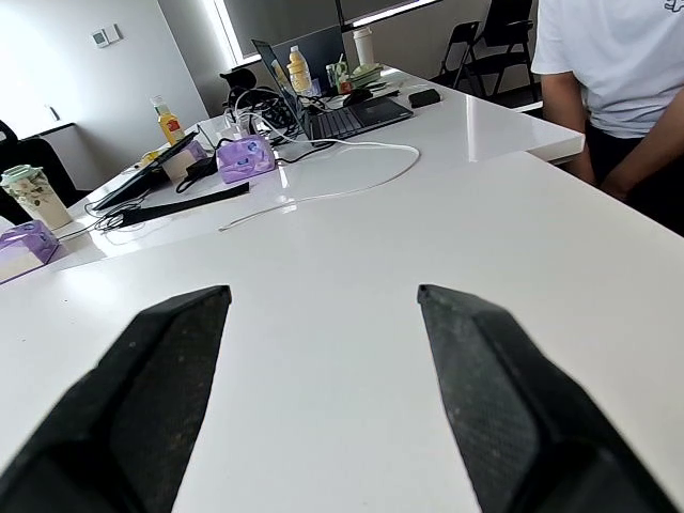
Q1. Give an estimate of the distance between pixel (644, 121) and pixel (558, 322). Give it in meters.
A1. about 0.804 meters

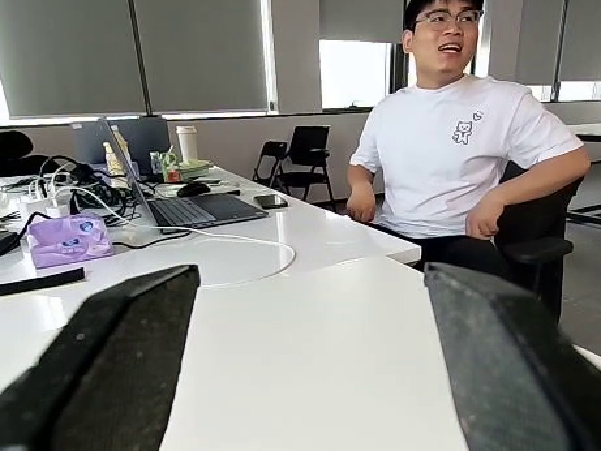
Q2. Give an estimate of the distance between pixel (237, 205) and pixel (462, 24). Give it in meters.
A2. about 0.704 meters

